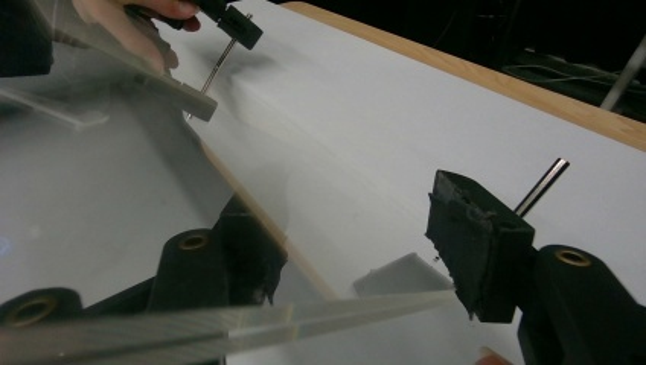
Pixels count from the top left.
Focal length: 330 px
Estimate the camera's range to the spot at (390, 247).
193 mm
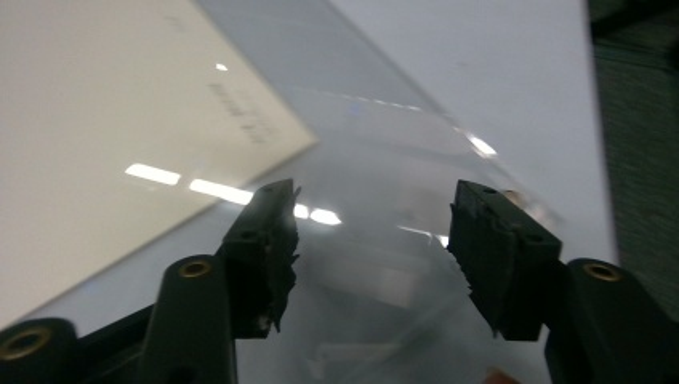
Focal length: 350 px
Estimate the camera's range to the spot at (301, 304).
116 mm
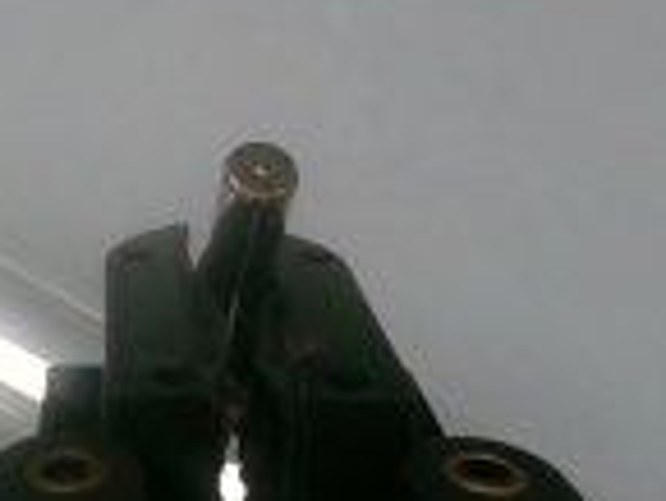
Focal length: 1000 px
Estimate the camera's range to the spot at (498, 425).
153 mm
